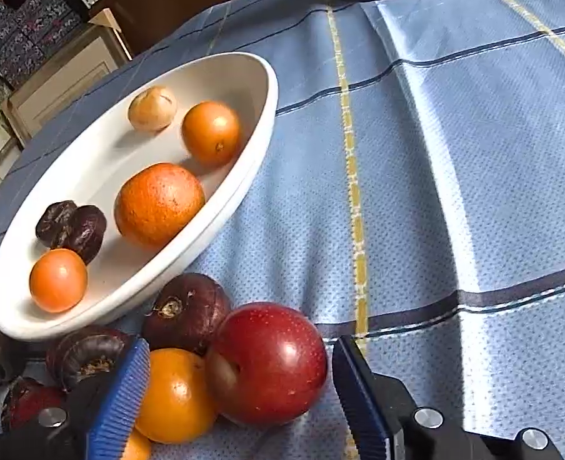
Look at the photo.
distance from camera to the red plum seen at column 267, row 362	10.4 centimeters
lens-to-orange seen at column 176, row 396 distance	11.6 centimeters
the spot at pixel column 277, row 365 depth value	10.4 centimeters
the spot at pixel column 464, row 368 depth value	10.5 centimeters
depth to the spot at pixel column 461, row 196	14.7 centimeters
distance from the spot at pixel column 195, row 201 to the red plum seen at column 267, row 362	9.7 centimeters
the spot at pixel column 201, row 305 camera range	15.2 centimeters
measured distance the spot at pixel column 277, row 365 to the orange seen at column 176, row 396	4.0 centimeters
